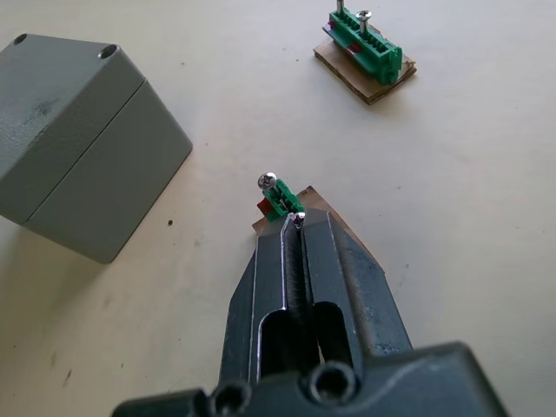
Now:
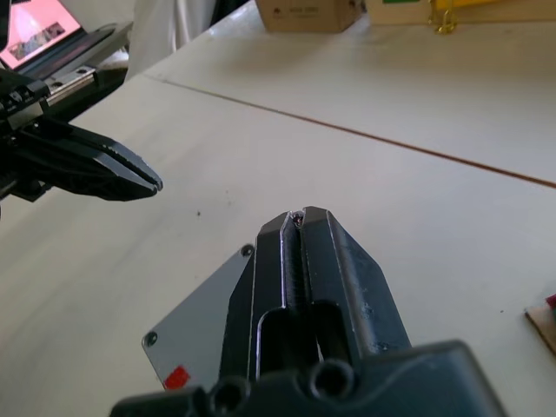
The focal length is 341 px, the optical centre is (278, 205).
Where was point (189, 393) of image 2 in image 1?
on the gripper
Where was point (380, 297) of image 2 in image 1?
on the gripper
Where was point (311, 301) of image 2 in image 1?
on the gripper
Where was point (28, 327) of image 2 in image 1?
out of view
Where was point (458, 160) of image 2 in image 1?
out of view
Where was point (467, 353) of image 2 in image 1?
on the gripper
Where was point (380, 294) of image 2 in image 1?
on the gripper
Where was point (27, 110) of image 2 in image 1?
out of view
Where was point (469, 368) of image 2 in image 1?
on the gripper
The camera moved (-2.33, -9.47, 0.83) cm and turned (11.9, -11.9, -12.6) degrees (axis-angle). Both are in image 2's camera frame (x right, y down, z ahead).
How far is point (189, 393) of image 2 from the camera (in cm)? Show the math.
Same point in image 1: it moves with the camera, so can't triangulate
Estimated depth ≈ 5.5 cm
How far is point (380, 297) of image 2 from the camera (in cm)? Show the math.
Same point in image 1: it moves with the camera, so can't triangulate
Estimated depth ≈ 6.3 cm
